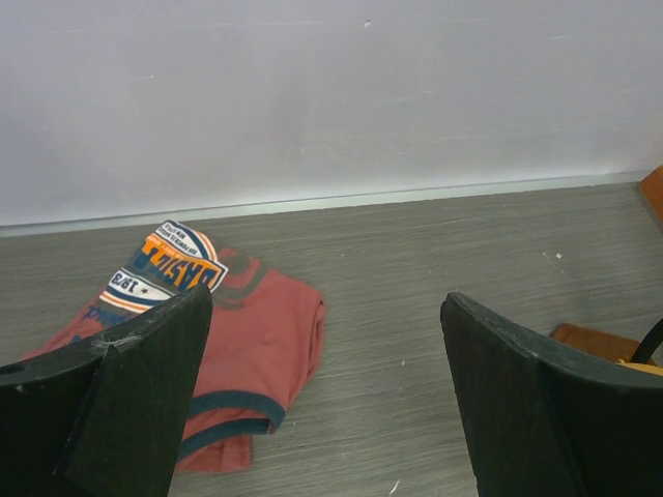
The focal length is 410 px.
Question: How far back from the lens is the spot at column 441, row 406?
Answer: 42.3 cm

Question: What's the 3D distance the spot at column 444, row 286 to the spot at column 372, row 133?
Answer: 20.1 cm

Question: How far from the spot at column 595, row 148 is the spot at column 441, row 406?
Answer: 42.1 cm

Question: Give me the depth of the spot at column 93, row 187.
Answer: 46.7 cm

Question: Report the depth value at the spot at column 476, row 111.
Answer: 46.4 cm

Question: How much greater is the camera distance to the spot at column 595, row 148 than to the spot at column 372, row 133?
Answer: 9.6 cm

Question: distance from the spot at column 93, row 187 to the spot at column 476, row 111?
Answer: 45.0 cm

